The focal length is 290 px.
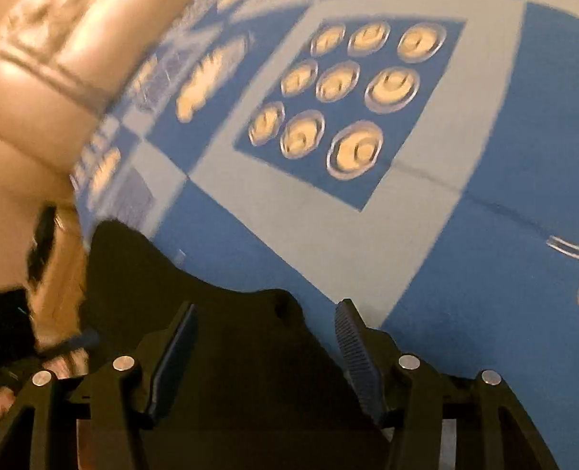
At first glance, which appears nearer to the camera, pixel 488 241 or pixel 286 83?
pixel 488 241

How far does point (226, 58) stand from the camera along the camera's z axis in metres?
0.230

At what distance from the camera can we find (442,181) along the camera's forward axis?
0.088m

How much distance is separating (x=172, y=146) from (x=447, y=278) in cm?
22.8

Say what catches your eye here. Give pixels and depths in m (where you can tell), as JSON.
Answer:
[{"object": "pants", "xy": [248, 352]}, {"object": "padded cream headboard", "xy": [43, 66], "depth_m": 0.475}]

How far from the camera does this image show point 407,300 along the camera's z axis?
0.084m

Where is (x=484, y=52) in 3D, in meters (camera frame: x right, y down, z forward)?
(0.086, -0.077, 0.087)

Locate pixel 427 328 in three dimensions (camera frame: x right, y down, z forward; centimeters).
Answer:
(4.1, 2.8, 7.7)

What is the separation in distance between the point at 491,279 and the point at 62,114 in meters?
0.909

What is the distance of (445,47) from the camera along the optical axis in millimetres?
100

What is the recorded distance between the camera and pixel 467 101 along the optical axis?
88 mm

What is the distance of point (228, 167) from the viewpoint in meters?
0.164

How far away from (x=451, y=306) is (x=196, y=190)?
0.511 ft

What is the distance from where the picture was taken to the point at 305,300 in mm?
107

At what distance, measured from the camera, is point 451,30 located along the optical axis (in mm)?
99

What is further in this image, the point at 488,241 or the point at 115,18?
the point at 115,18

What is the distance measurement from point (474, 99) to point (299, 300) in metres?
0.104

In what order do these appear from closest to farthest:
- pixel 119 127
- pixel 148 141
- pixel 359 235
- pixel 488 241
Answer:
pixel 488 241, pixel 359 235, pixel 148 141, pixel 119 127
